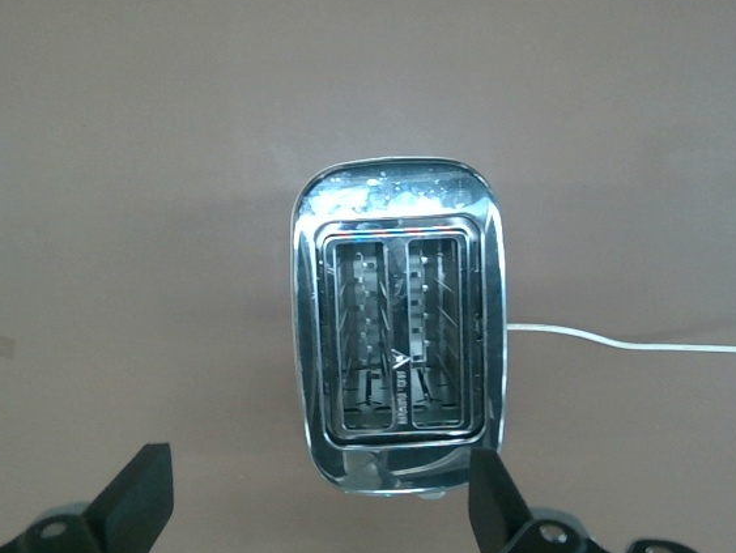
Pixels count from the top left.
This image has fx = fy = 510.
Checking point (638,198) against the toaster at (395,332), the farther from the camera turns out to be point (638,198).
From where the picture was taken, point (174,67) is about 523 mm away.
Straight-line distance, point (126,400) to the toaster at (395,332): 356 mm.
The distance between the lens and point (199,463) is 562 mm.
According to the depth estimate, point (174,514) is 568 mm from the camera.
